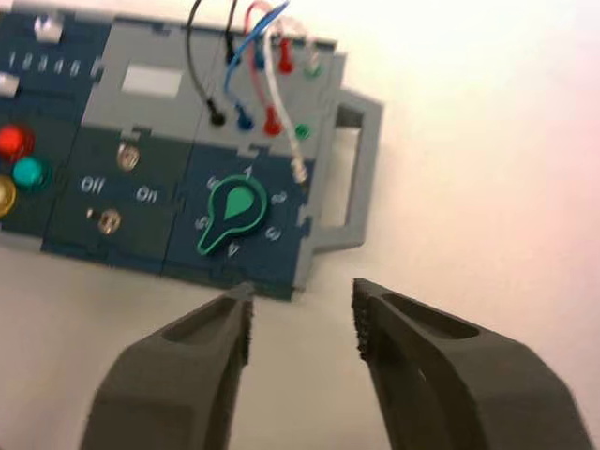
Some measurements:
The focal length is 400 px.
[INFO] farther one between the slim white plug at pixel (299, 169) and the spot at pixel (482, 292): The spot at pixel (482, 292)
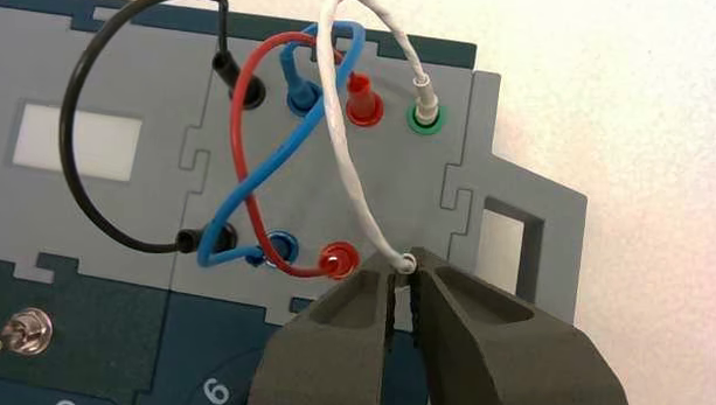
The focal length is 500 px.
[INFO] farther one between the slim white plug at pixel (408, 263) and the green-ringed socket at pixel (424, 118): The green-ringed socket
